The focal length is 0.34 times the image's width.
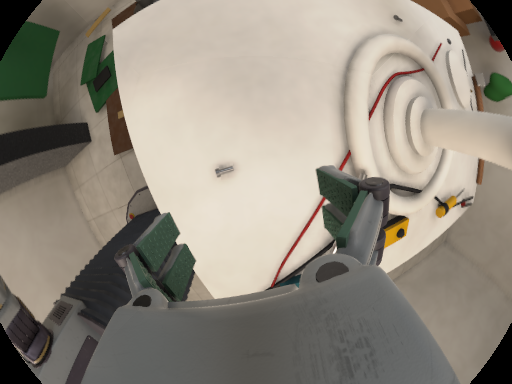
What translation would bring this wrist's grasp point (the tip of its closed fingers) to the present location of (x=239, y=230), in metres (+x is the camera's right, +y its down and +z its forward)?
(-0.029, 0.059, 0.229)

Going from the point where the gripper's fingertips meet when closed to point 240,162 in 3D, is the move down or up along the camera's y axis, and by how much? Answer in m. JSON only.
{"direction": "up", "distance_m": 0.075}

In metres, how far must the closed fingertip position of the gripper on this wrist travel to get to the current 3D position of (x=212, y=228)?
0.248

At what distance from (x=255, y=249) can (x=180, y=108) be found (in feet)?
1.085

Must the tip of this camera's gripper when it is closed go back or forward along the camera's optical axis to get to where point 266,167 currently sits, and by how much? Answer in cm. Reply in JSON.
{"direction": "forward", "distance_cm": 18.8}

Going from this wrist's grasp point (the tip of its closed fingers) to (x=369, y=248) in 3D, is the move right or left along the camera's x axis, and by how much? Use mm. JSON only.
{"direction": "right", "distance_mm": 41}

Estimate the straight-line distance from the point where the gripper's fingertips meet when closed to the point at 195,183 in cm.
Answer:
22.5

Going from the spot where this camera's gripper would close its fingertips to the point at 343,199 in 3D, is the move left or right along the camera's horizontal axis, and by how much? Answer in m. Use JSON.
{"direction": "right", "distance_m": 0.052}

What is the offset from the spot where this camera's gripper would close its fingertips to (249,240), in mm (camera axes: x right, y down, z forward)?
(-9, 84, 239)

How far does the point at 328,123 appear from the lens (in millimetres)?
292

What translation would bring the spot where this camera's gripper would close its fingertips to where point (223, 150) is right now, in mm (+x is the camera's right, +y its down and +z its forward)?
(-53, -97, 174)

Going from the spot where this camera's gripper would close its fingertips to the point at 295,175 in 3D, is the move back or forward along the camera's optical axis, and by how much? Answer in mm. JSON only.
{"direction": "forward", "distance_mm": 196}

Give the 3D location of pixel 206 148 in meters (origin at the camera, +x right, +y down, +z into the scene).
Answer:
(-0.090, -0.079, 0.298)

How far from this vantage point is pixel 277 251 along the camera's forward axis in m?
0.380

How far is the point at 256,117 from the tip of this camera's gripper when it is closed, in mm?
219

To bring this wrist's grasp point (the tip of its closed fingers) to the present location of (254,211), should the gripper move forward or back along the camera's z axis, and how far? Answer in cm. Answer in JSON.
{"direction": "forward", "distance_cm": 21.6}

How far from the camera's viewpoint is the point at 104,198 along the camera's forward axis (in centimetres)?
106.9

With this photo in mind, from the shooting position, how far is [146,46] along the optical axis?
0.214 meters

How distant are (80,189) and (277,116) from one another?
6.041 feet

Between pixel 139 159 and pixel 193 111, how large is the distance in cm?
15.0
